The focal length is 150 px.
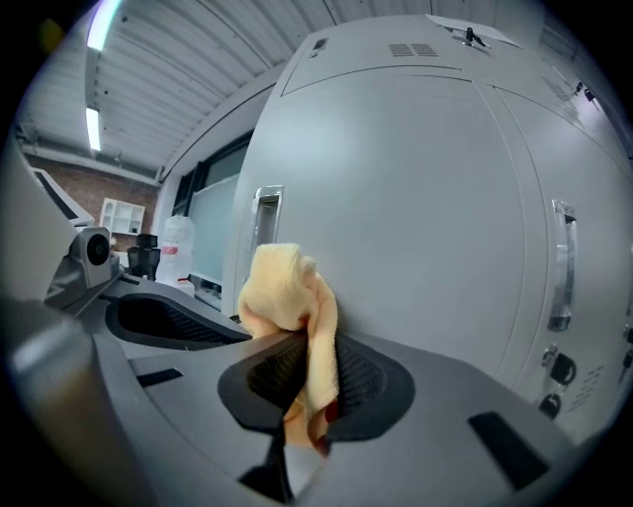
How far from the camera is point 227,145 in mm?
1663

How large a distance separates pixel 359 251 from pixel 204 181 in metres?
3.156

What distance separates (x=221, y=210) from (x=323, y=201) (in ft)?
6.234

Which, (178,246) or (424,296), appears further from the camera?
(178,246)

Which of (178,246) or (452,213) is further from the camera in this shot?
(178,246)

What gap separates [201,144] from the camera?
1627 mm

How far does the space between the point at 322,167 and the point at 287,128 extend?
0.302 ft

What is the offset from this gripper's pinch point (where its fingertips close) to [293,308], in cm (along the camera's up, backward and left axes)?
(2.1, 1.8, 0.8)

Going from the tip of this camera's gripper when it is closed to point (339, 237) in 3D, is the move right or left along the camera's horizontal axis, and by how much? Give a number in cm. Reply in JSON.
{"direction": "right", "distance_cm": 2.4}

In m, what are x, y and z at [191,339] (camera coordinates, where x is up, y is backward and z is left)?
(-0.059, -0.078, 0.088)

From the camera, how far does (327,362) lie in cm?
8.4

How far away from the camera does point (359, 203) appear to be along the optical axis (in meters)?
0.108

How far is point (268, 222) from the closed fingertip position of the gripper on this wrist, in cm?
10.4

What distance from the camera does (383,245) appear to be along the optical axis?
0.325ft

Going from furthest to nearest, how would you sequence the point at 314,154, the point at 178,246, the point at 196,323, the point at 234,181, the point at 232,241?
the point at 234,181 → the point at 178,246 → the point at 232,241 → the point at 314,154 → the point at 196,323

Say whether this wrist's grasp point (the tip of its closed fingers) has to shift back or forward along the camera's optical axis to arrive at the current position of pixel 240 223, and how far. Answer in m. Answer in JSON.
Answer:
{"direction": "forward", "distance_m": 0.059}

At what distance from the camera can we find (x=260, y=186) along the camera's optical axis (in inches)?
6.15

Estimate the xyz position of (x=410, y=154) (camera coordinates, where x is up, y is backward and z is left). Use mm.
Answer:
(78, -92, -73)

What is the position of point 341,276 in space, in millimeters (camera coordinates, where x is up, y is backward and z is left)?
(-16, -110, -18)

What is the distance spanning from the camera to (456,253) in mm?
77

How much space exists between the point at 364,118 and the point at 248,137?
84.66 inches

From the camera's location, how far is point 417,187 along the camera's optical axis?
0.296ft

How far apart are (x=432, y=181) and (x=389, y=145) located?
0.047m

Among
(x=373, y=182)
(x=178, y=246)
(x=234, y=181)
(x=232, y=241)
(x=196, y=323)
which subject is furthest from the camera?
(x=234, y=181)

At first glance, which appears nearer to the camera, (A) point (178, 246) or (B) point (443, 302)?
(B) point (443, 302)

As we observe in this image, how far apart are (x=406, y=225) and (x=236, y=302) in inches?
7.24

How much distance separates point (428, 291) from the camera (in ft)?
0.275
